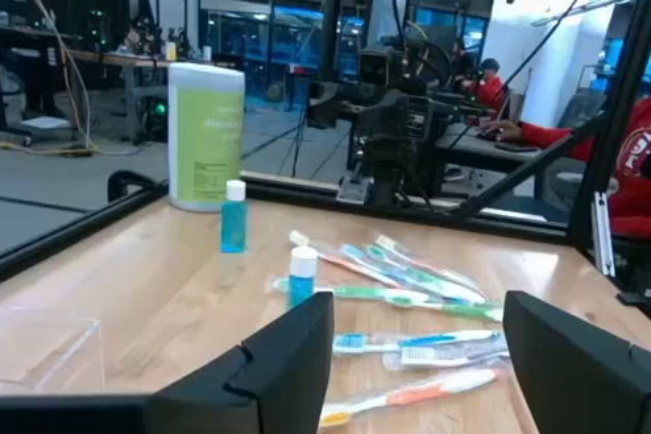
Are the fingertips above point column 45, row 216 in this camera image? No.
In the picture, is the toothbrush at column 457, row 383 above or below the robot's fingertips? In the picture, the toothbrush at column 457, row 383 is below the robot's fingertips.
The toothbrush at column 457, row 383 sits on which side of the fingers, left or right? right
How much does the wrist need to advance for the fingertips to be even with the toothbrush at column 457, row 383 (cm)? The toothbrush at column 457, row 383: 20.3 centimeters.
